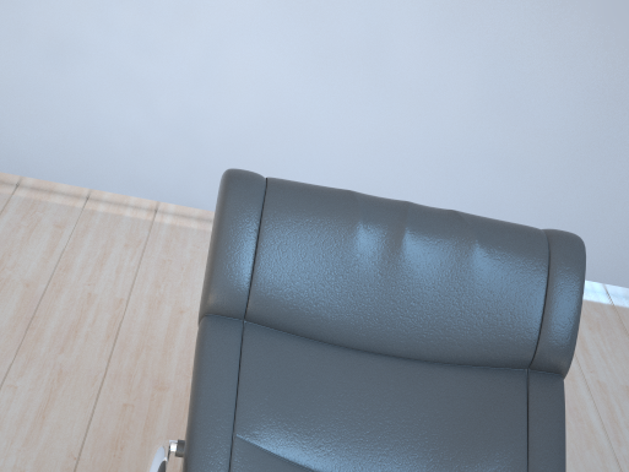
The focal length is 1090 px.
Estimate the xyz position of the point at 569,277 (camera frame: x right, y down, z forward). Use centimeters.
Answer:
(50, 8, 210)

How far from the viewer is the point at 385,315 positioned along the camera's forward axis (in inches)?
81.7

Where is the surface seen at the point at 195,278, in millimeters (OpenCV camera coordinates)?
(-393, 141, 3634)

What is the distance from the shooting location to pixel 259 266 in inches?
80.1

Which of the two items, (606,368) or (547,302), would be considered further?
(606,368)

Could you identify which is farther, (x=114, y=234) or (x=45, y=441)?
(x=114, y=234)

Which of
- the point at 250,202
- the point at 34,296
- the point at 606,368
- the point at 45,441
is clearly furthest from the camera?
the point at 606,368

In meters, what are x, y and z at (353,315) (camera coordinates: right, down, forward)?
(0.08, 0.15, 2.07)

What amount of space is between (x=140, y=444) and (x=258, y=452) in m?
0.99

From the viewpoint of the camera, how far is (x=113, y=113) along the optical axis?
3.84 m

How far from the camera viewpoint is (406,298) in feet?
6.82

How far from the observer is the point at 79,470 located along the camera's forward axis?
2.70 meters

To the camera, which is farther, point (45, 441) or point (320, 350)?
point (45, 441)

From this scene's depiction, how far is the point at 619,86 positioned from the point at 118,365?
6.50ft

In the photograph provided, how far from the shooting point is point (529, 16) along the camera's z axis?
3680 mm

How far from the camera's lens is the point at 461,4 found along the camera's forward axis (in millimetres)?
3663

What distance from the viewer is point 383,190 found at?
397cm

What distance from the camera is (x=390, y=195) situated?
398 cm

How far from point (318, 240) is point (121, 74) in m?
1.93

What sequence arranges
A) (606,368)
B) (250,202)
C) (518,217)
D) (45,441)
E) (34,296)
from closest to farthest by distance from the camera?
(250,202) < (45,441) < (34,296) < (606,368) < (518,217)

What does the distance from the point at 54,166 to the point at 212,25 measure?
78 cm

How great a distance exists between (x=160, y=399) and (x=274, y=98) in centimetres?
126

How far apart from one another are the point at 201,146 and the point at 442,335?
6.53ft
